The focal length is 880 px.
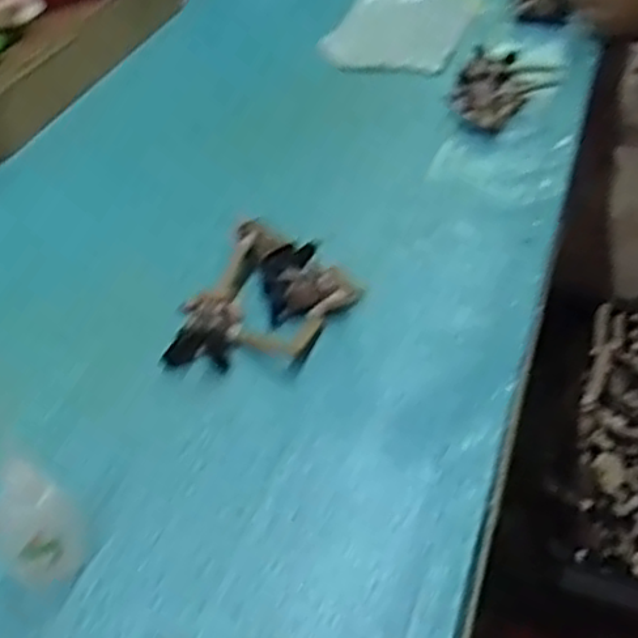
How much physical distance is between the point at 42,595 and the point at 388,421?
0.619 ft

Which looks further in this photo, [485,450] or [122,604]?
[485,450]

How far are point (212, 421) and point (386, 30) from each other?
663 millimetres

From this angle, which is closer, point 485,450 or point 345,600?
point 345,600

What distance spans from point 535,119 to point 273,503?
16.78 inches

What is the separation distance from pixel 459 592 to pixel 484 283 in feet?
0.696

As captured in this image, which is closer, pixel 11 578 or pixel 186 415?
pixel 11 578

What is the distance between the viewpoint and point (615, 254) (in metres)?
0.918

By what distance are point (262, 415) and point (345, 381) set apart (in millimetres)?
52

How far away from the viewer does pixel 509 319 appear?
0.509 m

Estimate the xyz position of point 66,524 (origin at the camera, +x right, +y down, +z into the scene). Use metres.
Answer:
(-0.107, 0.087, 0.366)

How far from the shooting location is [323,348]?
499mm

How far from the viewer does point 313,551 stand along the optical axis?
39.5 cm

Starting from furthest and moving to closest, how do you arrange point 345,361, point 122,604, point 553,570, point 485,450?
point 553,570, point 345,361, point 485,450, point 122,604

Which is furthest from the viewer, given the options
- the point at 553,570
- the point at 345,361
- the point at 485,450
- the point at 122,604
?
the point at 553,570

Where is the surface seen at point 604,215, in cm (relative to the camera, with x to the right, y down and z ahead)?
(29.9, -11.0, 95.0)

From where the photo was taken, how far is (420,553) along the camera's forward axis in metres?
0.393

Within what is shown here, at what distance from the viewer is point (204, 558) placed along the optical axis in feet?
1.278

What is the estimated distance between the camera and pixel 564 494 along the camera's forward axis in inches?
25.33

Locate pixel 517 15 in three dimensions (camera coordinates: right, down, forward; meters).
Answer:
(0.193, -0.297, 0.873)

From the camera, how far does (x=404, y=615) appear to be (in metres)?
0.367

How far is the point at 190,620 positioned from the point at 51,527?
0.070m

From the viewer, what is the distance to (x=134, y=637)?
360 mm
